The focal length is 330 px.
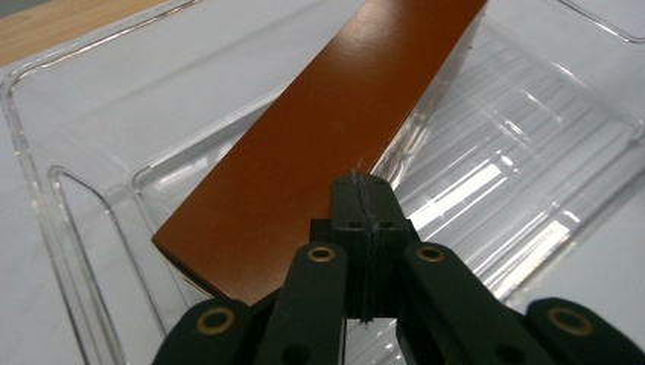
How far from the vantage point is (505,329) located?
0.163 feet

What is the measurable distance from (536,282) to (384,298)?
0.114 meters

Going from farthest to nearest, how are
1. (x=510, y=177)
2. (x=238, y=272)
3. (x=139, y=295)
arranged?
(x=510, y=177) > (x=139, y=295) > (x=238, y=272)

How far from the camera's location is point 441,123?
192 mm

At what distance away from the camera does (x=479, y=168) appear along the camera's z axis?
0.587 feet

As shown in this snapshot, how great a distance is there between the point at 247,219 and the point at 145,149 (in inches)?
5.22

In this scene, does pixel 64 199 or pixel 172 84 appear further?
pixel 172 84

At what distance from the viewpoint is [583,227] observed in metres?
0.162

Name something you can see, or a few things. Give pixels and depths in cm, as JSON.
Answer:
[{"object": "box", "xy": [320, 137], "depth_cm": 10.7}]

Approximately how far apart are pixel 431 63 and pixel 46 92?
24.3 cm

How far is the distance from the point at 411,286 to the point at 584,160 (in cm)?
17.1

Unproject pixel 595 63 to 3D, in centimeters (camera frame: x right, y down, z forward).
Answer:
(17.4, -7.7, 21.0)

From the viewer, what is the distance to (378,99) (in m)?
0.117

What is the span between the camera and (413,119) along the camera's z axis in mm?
136

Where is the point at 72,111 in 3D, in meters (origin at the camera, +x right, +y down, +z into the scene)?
(-0.159, -0.045, 0.208)

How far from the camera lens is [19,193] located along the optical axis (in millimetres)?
183

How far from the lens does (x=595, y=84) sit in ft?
0.662

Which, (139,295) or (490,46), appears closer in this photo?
(139,295)
